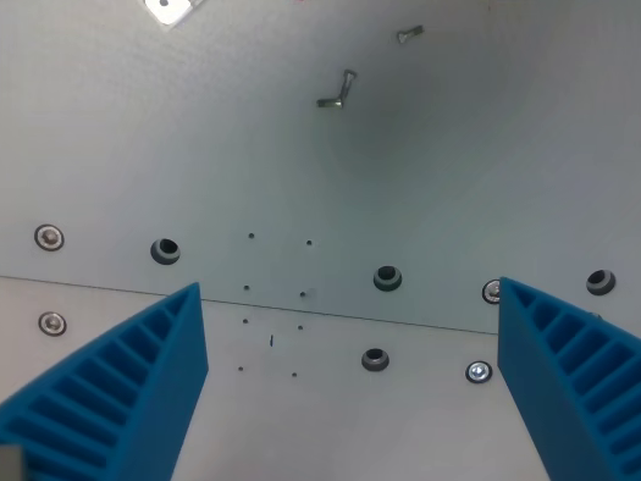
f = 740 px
Could you work out the distance between the grey metal plate at column 499, row 154 and the surface at column 355, row 412?
The distance is about 7.7 in.
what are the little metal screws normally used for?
fastening parts together
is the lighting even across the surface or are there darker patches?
it's a bit uneven, with a soft darker patch on the upper part of the surface.
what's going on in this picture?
a gripper with two blue ridged fingers is over a grey metal surface that has holes, bolts and a few loose screws on it.
